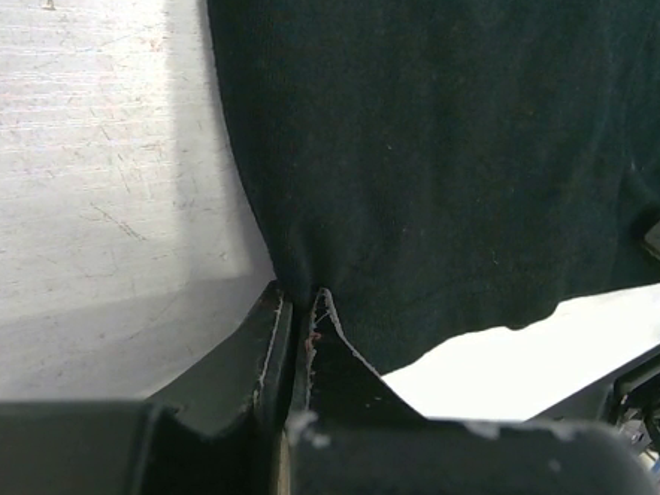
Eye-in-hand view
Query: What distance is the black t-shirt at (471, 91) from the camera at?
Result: 0.163 meters
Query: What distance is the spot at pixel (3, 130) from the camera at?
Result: 0.098 meters
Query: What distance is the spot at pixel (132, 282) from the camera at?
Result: 0.124 meters
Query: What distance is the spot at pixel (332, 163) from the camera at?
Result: 0.141 meters
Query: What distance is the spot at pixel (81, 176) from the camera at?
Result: 0.109 meters
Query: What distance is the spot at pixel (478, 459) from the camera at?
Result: 0.032 meters
